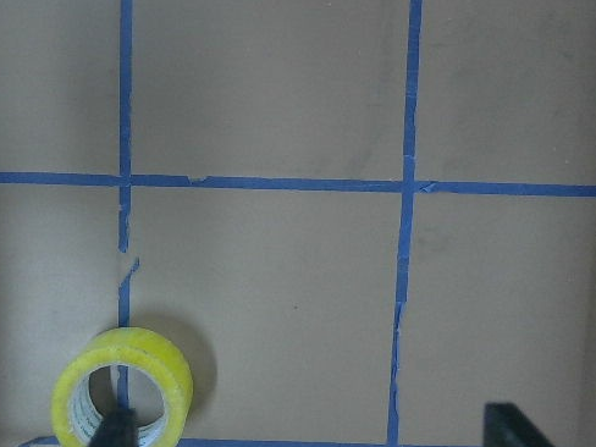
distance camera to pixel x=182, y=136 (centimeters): 47.9
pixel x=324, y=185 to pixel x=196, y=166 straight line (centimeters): 11.1
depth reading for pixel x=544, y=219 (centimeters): 50.3
